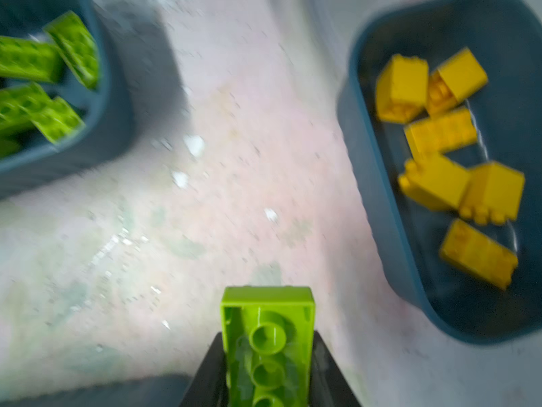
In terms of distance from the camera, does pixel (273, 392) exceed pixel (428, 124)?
no
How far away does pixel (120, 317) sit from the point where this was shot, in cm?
20.3 centimetres
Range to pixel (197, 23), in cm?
24.6 centimetres
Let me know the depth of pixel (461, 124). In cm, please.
24.0 centimetres
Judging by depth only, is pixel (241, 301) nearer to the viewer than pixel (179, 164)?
yes
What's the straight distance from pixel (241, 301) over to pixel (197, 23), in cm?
27.9 centimetres
